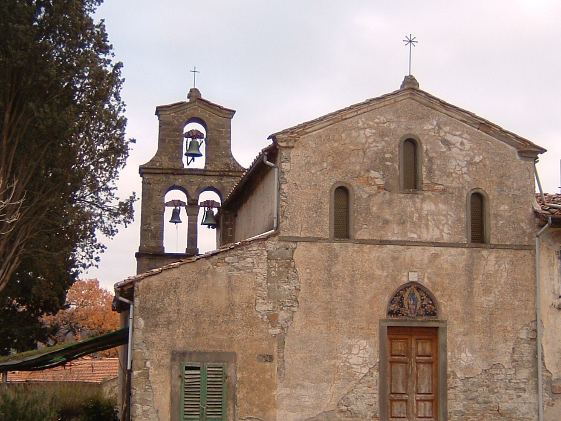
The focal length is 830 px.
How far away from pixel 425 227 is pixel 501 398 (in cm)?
384

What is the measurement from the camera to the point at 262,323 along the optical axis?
16365mm

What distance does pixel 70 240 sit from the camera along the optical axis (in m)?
19.2

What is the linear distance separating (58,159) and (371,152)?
22.4 ft

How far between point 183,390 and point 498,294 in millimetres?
6854

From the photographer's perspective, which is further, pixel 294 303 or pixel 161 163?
pixel 161 163

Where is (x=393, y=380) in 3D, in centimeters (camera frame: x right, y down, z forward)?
(232, 349, 1695)

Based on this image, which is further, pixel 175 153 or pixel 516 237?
pixel 175 153

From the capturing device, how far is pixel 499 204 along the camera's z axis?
701 inches

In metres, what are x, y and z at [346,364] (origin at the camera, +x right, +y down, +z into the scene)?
(1.32, 3.11, 16.63)

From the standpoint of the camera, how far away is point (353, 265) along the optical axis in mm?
16992

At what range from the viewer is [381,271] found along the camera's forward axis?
17096mm

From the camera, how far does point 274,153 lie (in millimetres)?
17261

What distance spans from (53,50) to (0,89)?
57.1 inches

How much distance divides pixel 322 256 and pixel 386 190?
1991mm

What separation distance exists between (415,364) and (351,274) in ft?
7.52

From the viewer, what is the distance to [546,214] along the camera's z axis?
17.5 meters

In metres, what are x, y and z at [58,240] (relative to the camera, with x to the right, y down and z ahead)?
(-5.19, 0.71, 19.06)

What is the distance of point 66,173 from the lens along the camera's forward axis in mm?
18161

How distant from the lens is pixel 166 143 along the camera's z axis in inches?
922

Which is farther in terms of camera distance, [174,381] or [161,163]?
[161,163]
